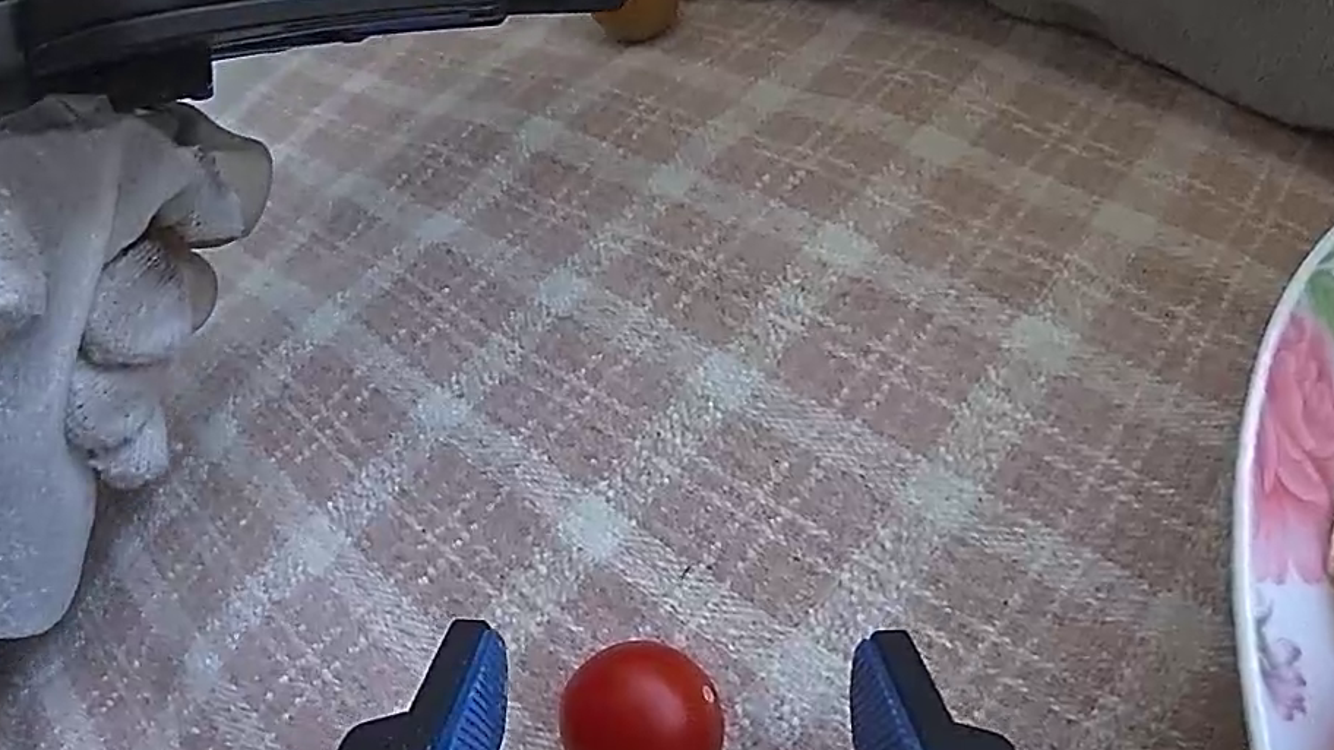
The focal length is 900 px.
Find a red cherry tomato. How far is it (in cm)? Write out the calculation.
Location: (642, 721)
Edges: (559, 719), (723, 719)
Size in pixels = 723 - 559 = 164 px
True size ≈ 2.5 cm
Distance from the camera = focal length × true size / size in pixels = 900 × 2.5 / 164 = 13.7 cm
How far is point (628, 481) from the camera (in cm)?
17.1
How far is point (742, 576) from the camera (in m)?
0.15
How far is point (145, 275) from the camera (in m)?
0.16
